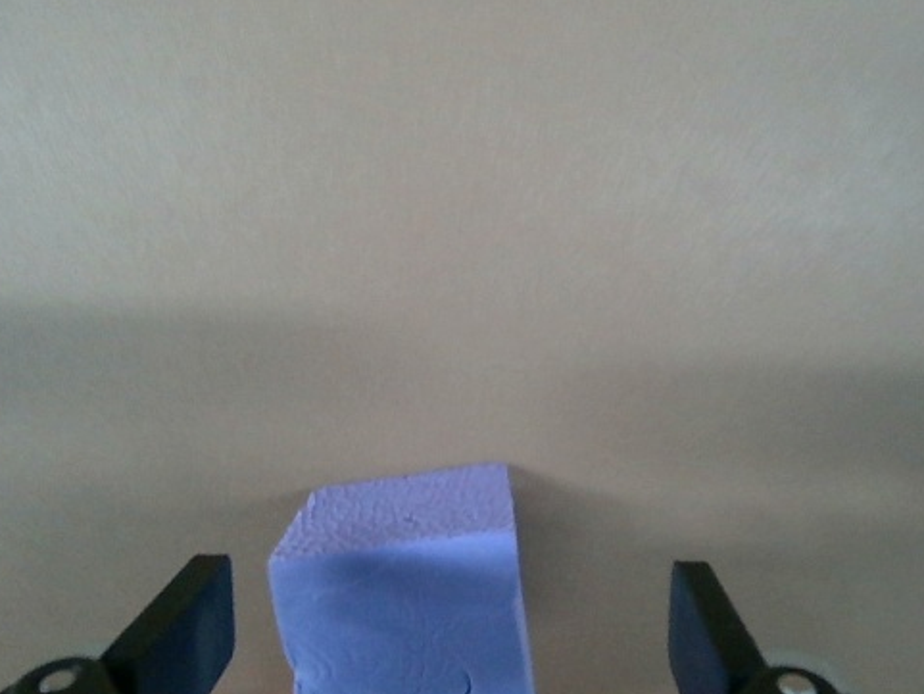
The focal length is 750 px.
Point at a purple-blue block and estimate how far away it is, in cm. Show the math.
Pixel: (398, 596)
Edge pixels: (285, 643), (524, 614)
Span in pixels = sqrt((524 - 285)**2 + (643 - 614)**2) = 241 px
True span ~ 5.4 cm
Distance = focal length * true span / span in pixels = 750 * 5.4 / 241 = 16.8 cm
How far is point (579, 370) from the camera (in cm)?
22.4
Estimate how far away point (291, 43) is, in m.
0.215
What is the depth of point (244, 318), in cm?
22.0
